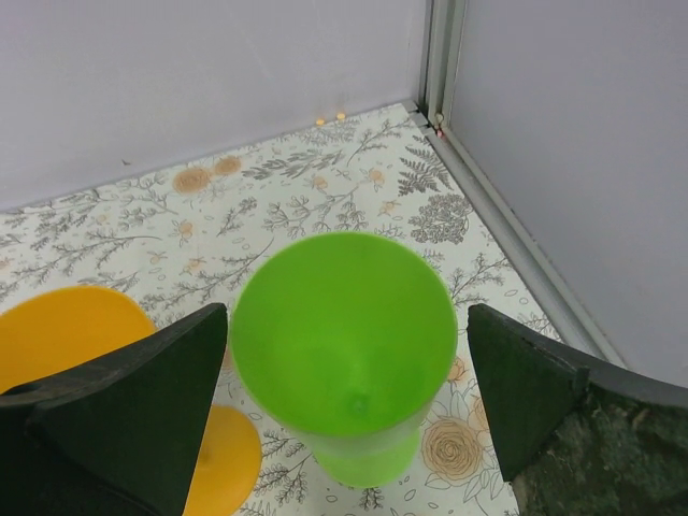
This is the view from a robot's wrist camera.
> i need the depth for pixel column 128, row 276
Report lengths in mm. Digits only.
379
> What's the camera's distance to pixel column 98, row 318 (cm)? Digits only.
17.3
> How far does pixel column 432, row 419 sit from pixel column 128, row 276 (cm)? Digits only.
28.9
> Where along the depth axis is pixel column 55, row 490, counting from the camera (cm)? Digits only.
6.6
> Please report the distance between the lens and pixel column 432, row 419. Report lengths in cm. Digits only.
29.1
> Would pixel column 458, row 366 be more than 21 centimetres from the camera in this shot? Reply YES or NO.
YES
